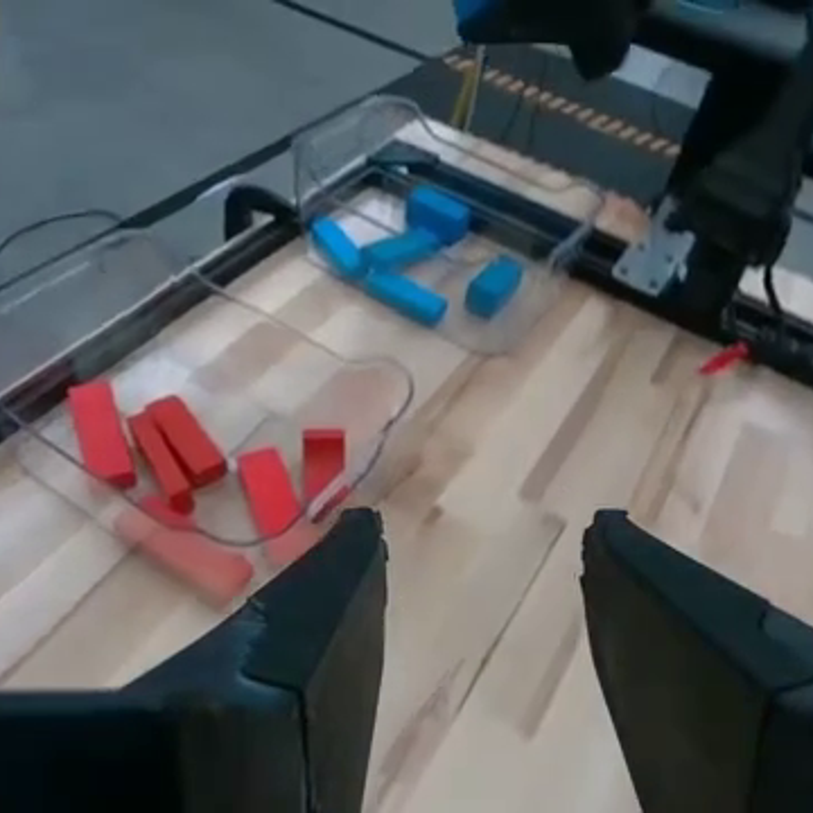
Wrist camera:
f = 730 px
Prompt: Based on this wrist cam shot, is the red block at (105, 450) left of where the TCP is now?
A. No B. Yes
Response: B. Yes

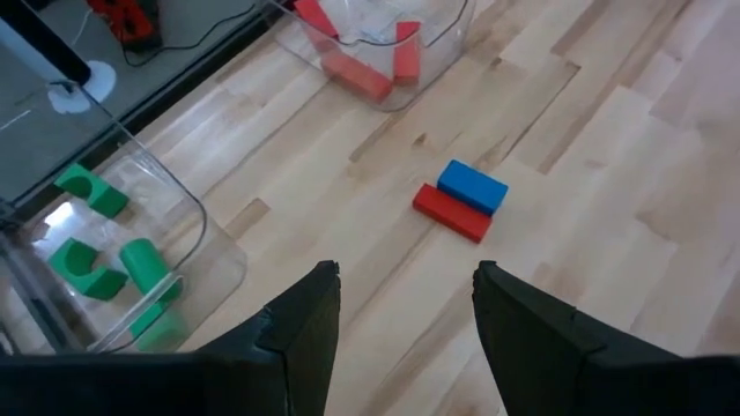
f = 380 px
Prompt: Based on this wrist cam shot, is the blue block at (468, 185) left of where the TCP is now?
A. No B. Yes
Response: A. No

